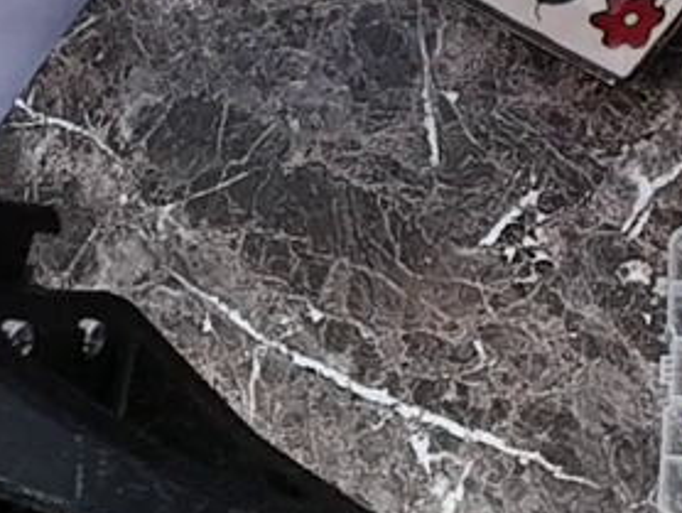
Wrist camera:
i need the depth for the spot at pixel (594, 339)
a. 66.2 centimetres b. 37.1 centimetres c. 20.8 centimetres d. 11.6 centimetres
b. 37.1 centimetres
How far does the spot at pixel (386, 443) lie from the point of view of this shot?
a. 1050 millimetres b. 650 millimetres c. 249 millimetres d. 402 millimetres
d. 402 millimetres
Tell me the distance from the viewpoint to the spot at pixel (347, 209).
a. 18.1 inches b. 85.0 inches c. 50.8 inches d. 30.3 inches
a. 18.1 inches
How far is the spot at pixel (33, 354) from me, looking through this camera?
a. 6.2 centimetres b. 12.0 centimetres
b. 12.0 centimetres
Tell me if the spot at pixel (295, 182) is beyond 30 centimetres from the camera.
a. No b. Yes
b. Yes
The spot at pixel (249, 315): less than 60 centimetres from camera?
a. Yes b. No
a. Yes
